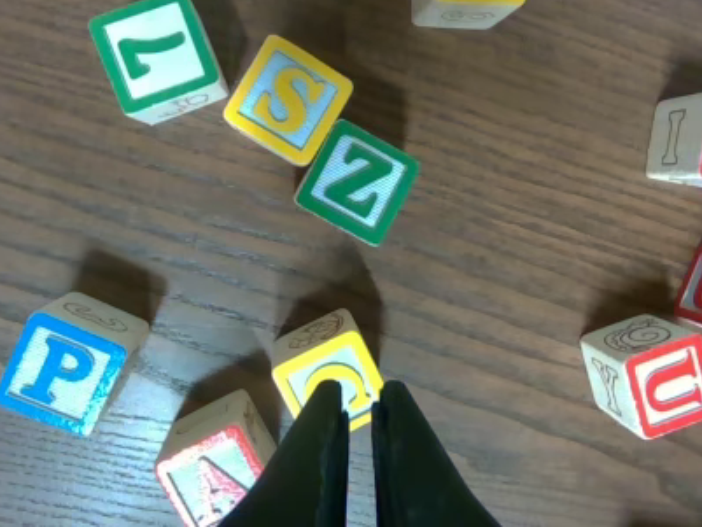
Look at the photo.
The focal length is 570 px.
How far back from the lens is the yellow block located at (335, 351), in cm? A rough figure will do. 18 cm
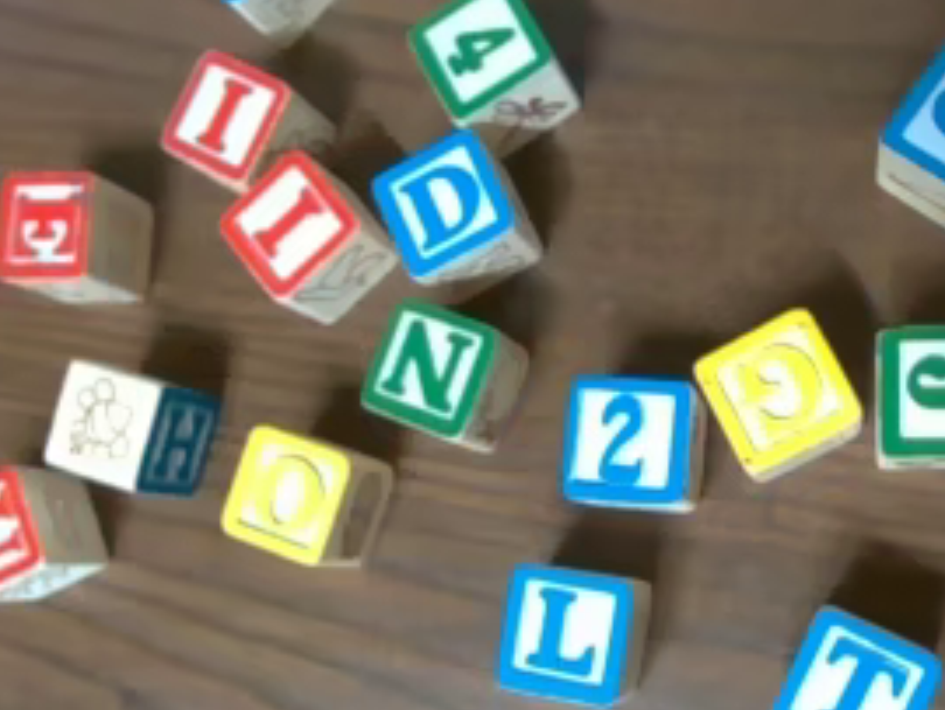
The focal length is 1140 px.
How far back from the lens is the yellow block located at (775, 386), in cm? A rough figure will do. 27 cm
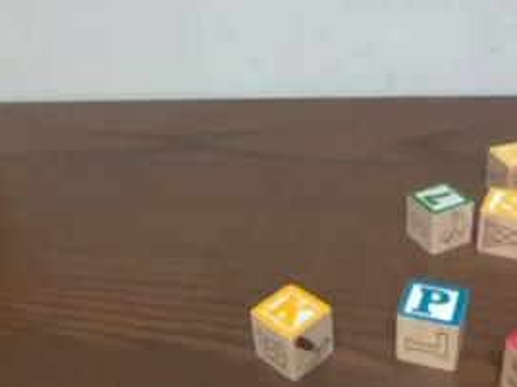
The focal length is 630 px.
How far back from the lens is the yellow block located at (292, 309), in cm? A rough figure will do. 32 cm
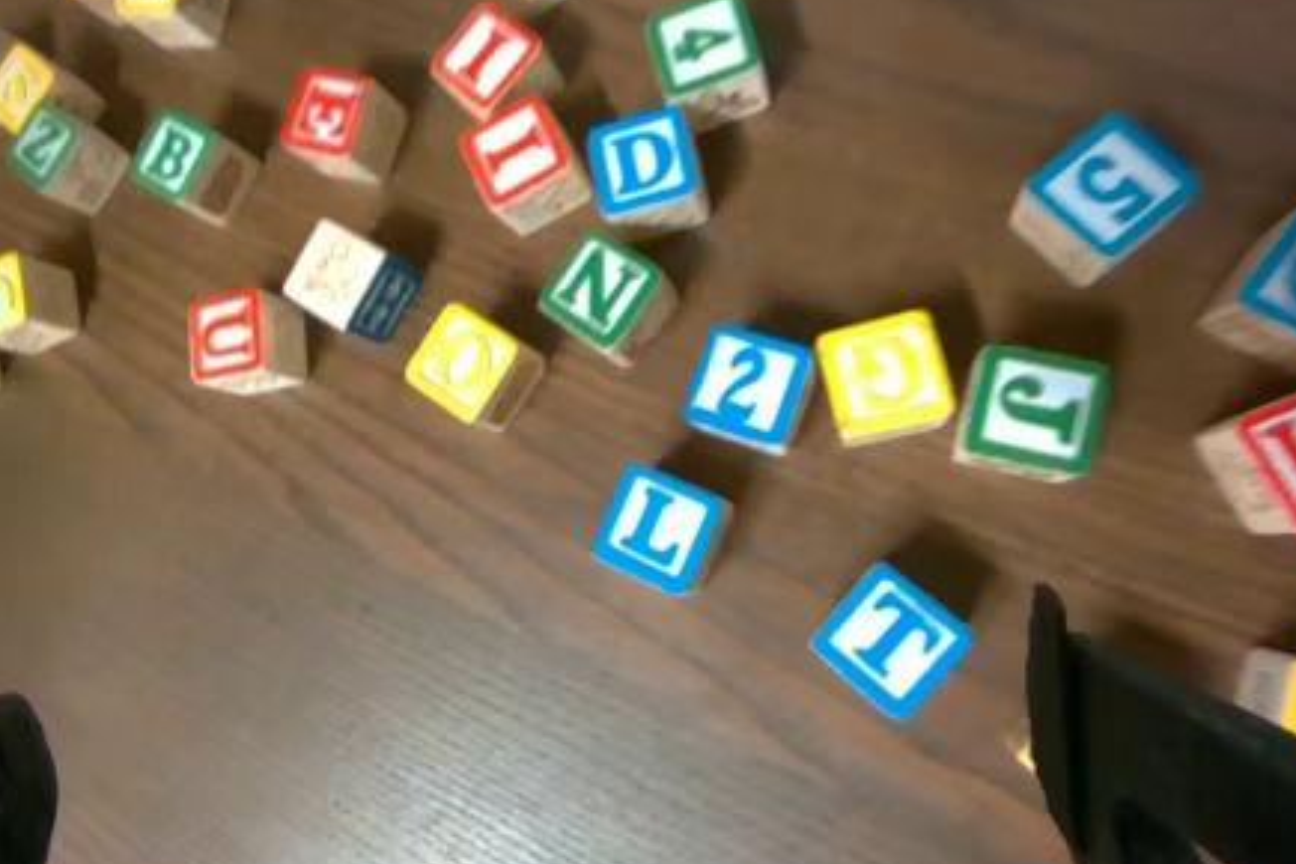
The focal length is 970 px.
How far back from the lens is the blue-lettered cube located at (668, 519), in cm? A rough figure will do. 28 cm
